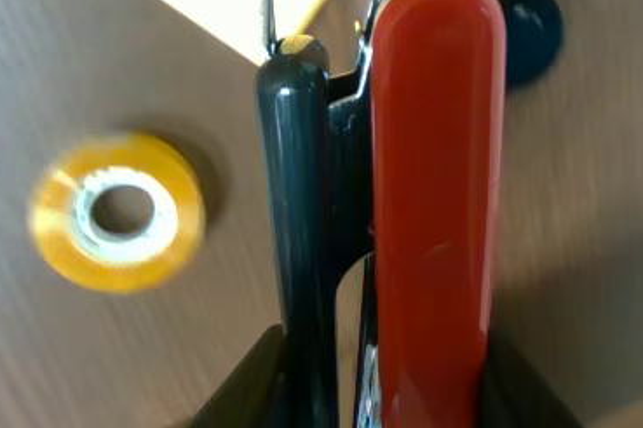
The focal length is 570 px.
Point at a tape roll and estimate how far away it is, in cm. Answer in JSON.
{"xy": [112, 261], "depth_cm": 20.1}
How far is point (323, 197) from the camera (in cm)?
6.9
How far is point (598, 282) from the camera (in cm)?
31.6
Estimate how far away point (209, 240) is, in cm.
23.0
